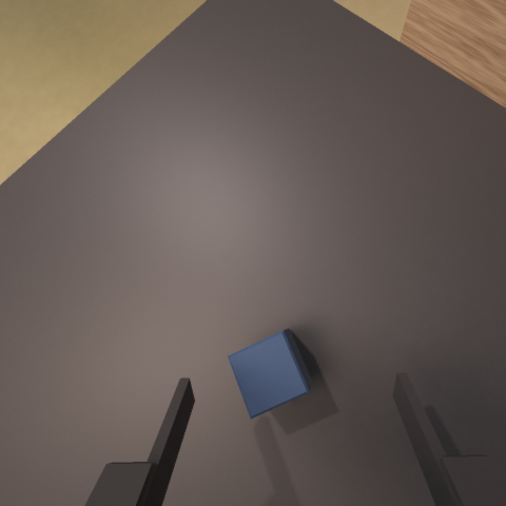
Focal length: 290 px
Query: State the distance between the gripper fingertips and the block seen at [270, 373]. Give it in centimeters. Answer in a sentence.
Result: The fingertips are 1.7 cm from the block seen at [270, 373].
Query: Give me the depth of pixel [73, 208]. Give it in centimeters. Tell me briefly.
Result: About 20.2 cm.
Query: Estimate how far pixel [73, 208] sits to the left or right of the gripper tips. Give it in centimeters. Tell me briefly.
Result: From here, 15.2 cm to the left.
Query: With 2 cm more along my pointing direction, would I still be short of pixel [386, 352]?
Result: Yes.
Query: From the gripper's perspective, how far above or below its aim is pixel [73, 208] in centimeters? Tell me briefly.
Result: Roughly 4.4 cm up.
